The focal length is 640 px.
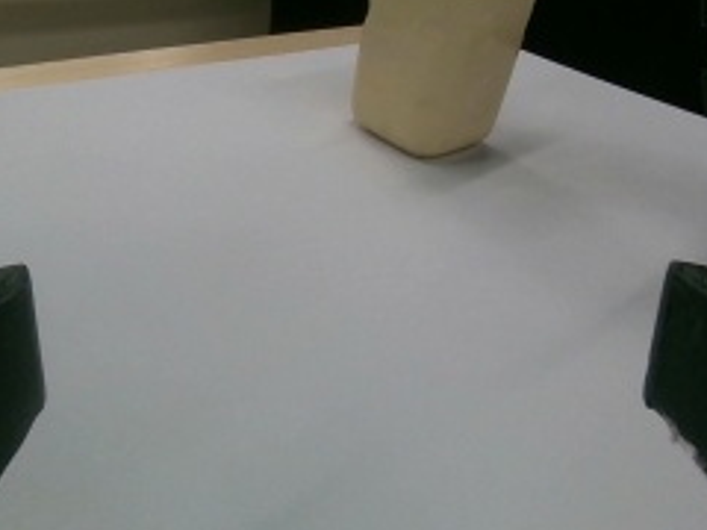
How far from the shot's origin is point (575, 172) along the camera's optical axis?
1.485ft

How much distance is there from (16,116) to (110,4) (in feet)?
4.256

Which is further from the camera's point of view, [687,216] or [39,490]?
[687,216]

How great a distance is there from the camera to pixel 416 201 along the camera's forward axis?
1.247 ft

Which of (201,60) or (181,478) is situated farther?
(201,60)

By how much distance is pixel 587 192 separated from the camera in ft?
1.409

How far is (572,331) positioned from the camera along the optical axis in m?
0.307

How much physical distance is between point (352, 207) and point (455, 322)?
99 millimetres

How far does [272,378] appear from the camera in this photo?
0.245 metres

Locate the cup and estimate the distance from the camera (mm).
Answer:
(437, 54), 384 mm

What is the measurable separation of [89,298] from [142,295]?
2.2 cm

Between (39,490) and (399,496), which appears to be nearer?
(39,490)

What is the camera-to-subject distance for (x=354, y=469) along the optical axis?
0.219m

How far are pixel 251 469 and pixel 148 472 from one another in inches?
1.31

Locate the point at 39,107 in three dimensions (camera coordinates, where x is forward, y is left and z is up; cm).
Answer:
(39.4, 20.5, 10.3)

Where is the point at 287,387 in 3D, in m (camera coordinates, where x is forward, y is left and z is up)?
(0.243, 0.026, -0.046)

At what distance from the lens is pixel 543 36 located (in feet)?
3.245

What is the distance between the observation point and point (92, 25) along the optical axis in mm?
1484
